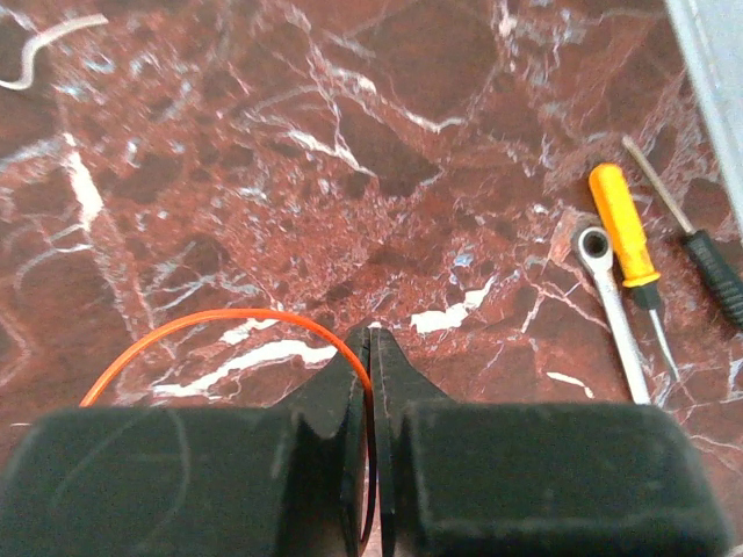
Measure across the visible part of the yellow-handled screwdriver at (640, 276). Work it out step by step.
Real span ≈ 13.0 cm
Endpoints: (600, 165), (678, 379)
Span in pixels = √((678 − 600)² + (379 − 165)²) = 228 px
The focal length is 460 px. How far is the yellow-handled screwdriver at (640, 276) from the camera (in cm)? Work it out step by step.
Depth = focal length × real span ÷ span in pixels = 460 × 13.0 ÷ 228 = 26.2 cm
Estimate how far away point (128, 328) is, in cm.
24.1
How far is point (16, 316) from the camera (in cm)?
23.5
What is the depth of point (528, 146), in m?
0.272
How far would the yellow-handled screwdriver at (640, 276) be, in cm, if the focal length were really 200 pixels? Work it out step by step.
Depth = focal length × real span ÷ span in pixels = 200 × 13.0 ÷ 228 = 11.4 cm
